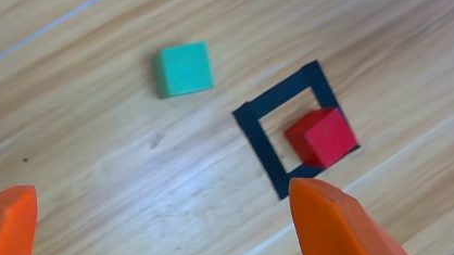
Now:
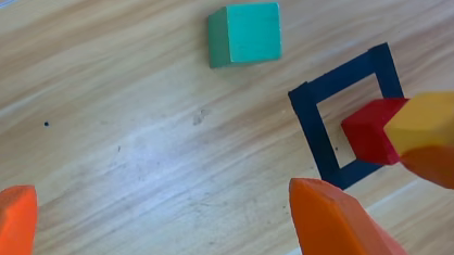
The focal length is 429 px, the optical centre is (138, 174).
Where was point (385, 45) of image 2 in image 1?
[315, 61]
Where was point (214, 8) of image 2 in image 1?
[157, 49]
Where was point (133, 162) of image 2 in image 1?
[102, 184]
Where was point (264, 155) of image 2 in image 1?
[217, 168]
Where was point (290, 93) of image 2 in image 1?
[234, 113]
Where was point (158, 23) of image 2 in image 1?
[111, 67]
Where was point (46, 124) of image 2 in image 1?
[25, 160]
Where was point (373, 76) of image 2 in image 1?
[308, 90]
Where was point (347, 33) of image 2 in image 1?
[279, 55]
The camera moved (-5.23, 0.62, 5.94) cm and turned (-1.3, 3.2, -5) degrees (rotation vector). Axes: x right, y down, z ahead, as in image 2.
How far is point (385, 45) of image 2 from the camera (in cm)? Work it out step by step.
In image 1: (315, 61)
Lens distortion: small
With the camera's turn undone = (315, 61) rotated by (1.3, -3.2, 5) degrees = (298, 68)
Parallax in x = 298 − 385 = -87 px
Pixels from centre = 298 − 138 = 160 px
Depth = (focal length × move right − pixels from centre × move ahead) ÷ parallax = (429 × (-5.23) − 160 × 5.94) ÷ (-87) = (-2243.67 − 950.4) ÷ (-87) = -3194.07 ÷ (-87) = 36.7 cm
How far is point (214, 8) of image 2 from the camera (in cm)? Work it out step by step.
In image 1: (157, 49)
Lens distortion: small
With the camera's turn undone = (157, 49) rotated by (1.3, -3.2, 5) degrees = (144, 40)
Parallax in x = 144 − 214 = -70 px
Pixels from centre = 144 − 138 = 6 px
Depth = (focal length × move right − pixels from centre × move ahead) ÷ parallax = (429 × (-5.23) − 6 × 5.94) ÷ (-70) = (-2243.67 − 35.64) ÷ (-70) = -2279.31 ÷ (-70) = 32.6 cm
